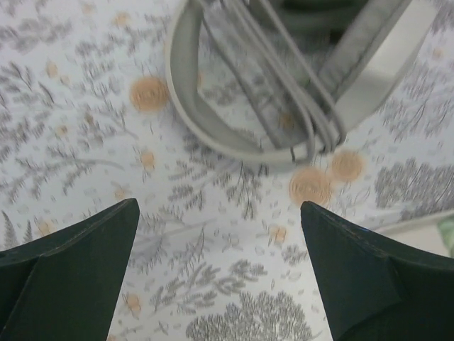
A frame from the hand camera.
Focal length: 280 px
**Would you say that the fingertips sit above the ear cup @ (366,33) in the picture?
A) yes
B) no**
B) no

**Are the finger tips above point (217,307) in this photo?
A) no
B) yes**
B) yes

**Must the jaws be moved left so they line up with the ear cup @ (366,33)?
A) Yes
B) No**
B) No

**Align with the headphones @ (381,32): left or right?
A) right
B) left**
A) right

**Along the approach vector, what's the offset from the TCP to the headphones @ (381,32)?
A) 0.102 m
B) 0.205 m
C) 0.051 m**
A) 0.102 m

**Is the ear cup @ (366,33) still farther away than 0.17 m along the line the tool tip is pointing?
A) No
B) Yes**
A) No

